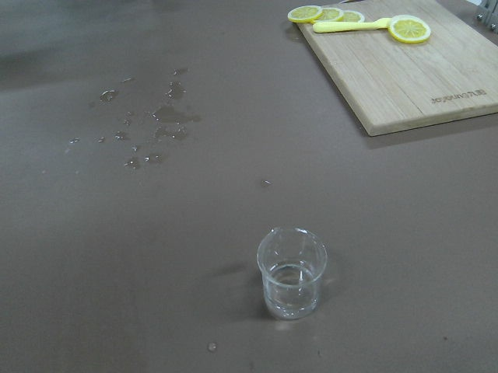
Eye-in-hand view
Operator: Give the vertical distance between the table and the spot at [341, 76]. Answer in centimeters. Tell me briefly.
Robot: Measured up from the table, the spot at [341, 76] is at 1.7 cm.
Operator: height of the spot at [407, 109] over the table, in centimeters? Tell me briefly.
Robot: Measured up from the table, the spot at [407, 109] is at 1.8 cm.
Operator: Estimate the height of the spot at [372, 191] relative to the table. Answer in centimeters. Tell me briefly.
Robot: Measured up from the table, the spot at [372, 191] is at 0.0 cm.
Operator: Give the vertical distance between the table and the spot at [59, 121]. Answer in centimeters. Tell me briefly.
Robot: Relative to the table, the height of the spot at [59, 121] is 0.0 cm.
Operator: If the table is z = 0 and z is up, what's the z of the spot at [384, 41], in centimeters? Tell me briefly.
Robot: The spot at [384, 41] is 1.9 cm above the table.
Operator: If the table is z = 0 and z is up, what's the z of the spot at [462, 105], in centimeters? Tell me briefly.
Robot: Relative to the table, the height of the spot at [462, 105] is 1.9 cm.
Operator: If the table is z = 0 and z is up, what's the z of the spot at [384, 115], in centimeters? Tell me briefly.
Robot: Measured up from the table, the spot at [384, 115] is at 1.8 cm.
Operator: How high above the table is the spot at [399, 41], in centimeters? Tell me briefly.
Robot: Measured up from the table, the spot at [399, 41] is at 2.0 cm.
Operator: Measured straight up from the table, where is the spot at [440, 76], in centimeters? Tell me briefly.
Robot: The spot at [440, 76] is 1.8 cm above the table.
